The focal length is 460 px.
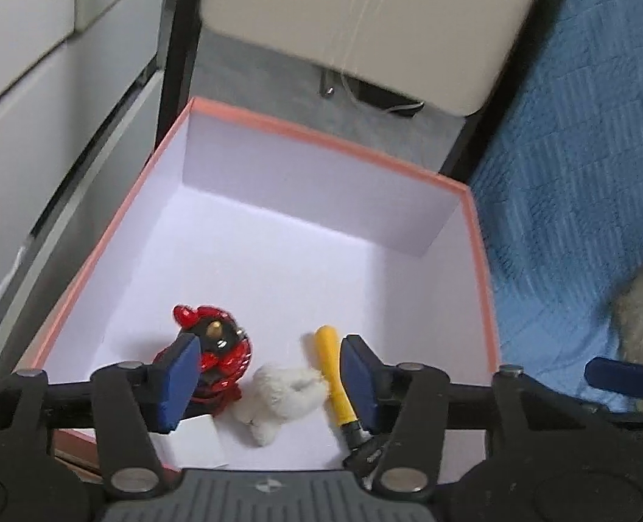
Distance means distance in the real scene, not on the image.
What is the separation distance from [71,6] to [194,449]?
46.5 cm

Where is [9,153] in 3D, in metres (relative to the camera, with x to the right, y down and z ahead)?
(-0.322, -0.110, 0.393)

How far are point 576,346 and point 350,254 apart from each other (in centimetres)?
34.2

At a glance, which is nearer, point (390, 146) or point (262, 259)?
point (262, 259)

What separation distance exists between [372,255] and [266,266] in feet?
0.439

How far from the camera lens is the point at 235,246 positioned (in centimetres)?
48.9

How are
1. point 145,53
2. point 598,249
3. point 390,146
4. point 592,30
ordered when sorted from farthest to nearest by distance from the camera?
point 390,146 → point 145,53 → point 598,249 → point 592,30

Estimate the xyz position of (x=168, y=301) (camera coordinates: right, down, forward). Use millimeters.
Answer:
(-143, 39, 421)

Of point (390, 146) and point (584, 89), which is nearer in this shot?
point (584, 89)

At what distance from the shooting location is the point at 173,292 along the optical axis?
0.430 m

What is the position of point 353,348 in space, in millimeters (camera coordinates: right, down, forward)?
(10, 26, 134)

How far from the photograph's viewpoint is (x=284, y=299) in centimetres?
46.8

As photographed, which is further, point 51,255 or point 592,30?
point 51,255

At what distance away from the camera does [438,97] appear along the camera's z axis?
0.439 metres

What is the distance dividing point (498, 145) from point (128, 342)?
419mm

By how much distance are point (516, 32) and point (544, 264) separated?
1.007 feet

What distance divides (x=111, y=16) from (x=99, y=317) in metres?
0.424

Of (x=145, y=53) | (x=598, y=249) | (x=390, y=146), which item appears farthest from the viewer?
(x=390, y=146)

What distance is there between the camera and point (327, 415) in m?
0.397

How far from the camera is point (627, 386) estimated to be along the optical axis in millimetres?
218

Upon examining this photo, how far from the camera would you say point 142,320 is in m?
0.401

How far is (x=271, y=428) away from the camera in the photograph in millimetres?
354

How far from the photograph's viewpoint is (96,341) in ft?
1.169
